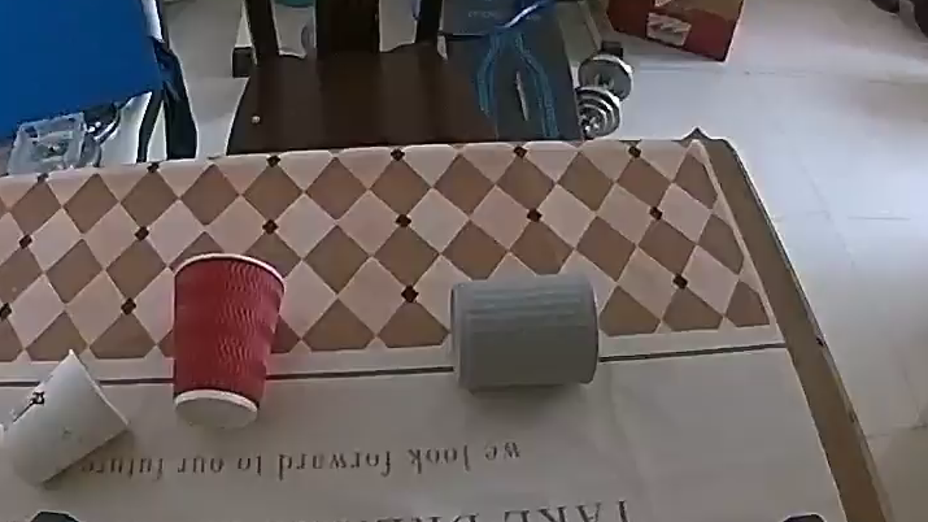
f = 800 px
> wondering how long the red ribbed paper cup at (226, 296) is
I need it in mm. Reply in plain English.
Measured end to end, the red ribbed paper cup at (226, 296) is approximately 129 millimetres.
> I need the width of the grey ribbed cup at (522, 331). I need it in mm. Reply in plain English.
The width across the grey ribbed cup at (522, 331) works out to 104 millimetres.
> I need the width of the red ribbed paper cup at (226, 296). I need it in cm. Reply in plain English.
Width-wise, the red ribbed paper cup at (226, 296) comes in at 7.4 centimetres.
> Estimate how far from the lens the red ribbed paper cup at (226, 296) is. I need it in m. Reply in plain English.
The depth of the red ribbed paper cup at (226, 296) is 0.578 metres.
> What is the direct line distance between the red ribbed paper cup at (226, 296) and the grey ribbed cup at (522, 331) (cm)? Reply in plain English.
Straight-line distance, the red ribbed paper cup at (226, 296) to the grey ribbed cup at (522, 331): 21.7 centimetres.
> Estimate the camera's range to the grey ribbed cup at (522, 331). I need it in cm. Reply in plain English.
The distance between the lens and the grey ribbed cup at (522, 331) is 57.1 centimetres.
